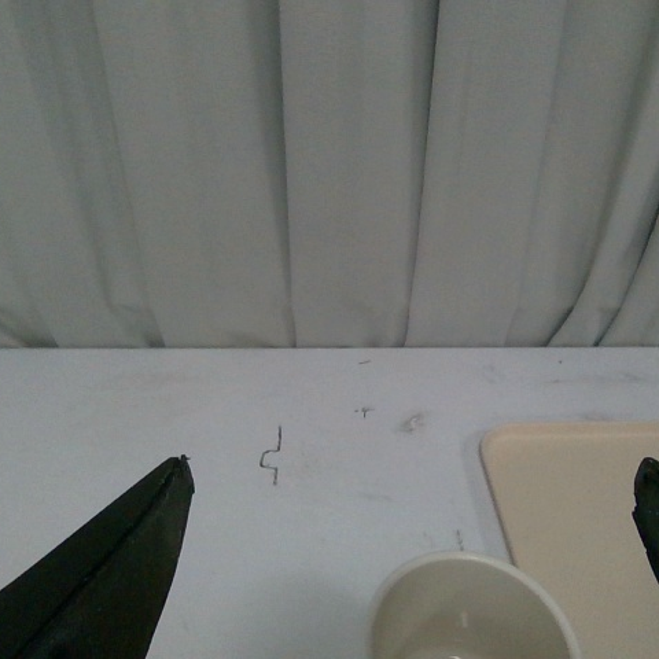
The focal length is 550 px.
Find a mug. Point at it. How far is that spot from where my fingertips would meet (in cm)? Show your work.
Where the fingertips would meet: pixel (400, 453), depth ≈ 10.2 cm
Mug: pixel (470, 611), depth ≈ 30.3 cm
Forward = object depth − fingertip depth = 30.3 − 10.2 = 20.1 cm
Right of the fingertips ≈ 5.7 cm
Down from the fingertips ≈ 13.1 cm
Total distance = √(forward² + right² + down²) = √(20.1² + 5.7² + 13.1²) = 24.7 cm
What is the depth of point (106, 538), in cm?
7.5
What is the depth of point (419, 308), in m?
0.565
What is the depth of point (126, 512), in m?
0.081
